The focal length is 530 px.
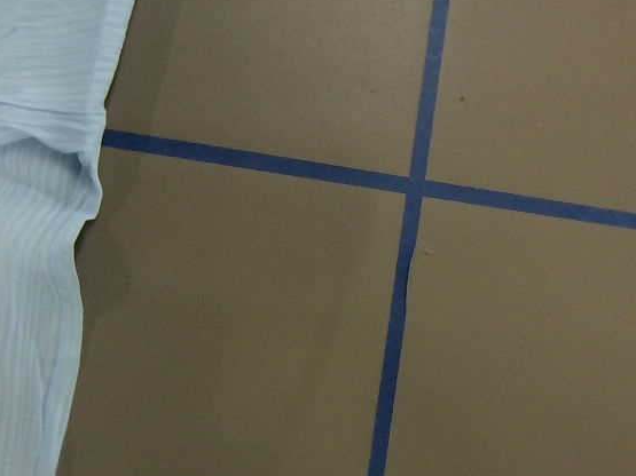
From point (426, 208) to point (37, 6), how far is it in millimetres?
240

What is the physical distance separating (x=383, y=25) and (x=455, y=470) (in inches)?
10.41

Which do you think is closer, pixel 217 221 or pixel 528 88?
pixel 217 221

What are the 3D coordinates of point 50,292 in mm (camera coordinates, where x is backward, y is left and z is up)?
(-280, 140, -29)

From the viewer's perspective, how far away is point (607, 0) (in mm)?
329

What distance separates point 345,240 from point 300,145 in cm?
6.0

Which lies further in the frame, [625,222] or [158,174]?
[625,222]

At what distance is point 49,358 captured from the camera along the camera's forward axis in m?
0.283

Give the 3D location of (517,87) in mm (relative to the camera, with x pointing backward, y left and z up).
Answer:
(-320, -121, 91)

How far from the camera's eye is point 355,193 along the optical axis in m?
0.307

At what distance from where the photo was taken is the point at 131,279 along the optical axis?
0.292 meters

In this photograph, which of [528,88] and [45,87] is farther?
[528,88]

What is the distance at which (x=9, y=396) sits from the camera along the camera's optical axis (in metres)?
0.280

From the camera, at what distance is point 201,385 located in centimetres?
29.3

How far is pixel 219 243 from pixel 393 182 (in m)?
0.106

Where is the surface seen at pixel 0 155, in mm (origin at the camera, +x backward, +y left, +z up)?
(-282, 167, 44)

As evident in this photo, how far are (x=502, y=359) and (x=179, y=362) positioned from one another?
0.187m

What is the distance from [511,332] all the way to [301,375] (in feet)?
0.416

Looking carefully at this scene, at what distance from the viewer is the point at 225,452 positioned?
0.292 meters

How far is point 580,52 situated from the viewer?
326mm

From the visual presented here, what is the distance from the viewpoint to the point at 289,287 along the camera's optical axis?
30.0 centimetres
